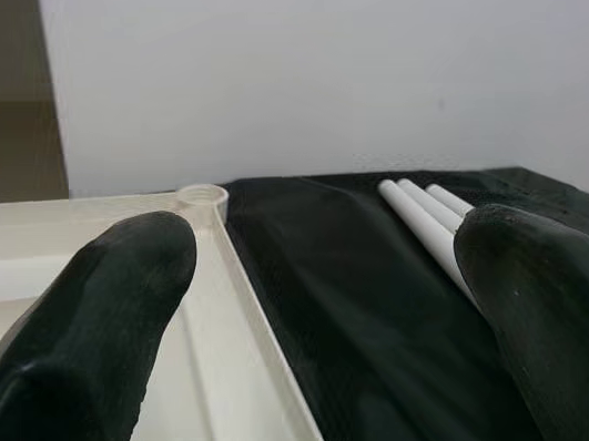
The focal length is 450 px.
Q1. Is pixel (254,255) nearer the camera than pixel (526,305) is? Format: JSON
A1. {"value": false}

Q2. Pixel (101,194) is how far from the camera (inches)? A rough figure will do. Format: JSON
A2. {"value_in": 18}

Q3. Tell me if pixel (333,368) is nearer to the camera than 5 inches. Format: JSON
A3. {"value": false}

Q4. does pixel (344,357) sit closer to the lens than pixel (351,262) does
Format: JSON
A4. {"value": true}

